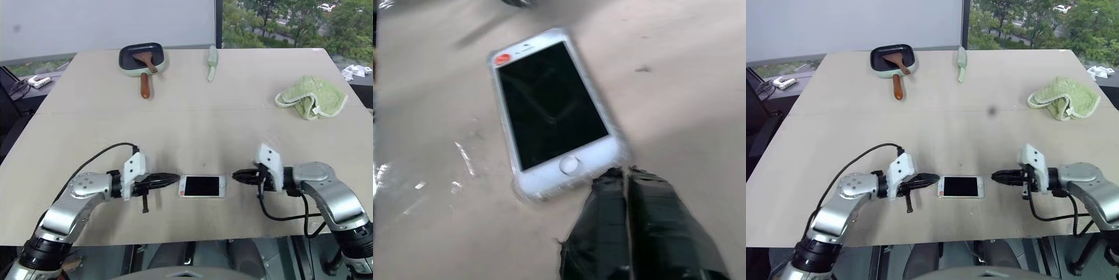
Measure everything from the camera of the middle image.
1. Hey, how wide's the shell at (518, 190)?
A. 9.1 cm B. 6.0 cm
B
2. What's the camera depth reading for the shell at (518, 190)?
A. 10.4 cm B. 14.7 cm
B
